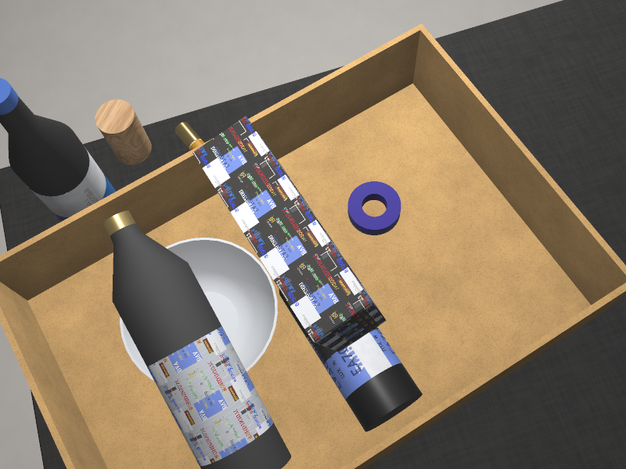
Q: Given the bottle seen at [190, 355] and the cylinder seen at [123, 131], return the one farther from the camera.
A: the cylinder
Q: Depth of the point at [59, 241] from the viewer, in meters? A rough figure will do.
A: about 0.84 m
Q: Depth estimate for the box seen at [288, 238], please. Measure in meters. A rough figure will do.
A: about 0.67 m
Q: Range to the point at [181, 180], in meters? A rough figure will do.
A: about 0.88 m
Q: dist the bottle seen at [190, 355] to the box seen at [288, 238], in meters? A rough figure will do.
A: about 0.16 m
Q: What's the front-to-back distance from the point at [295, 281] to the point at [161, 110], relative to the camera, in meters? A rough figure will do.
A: about 1.24 m
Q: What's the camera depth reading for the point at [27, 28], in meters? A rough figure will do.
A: about 2.02 m
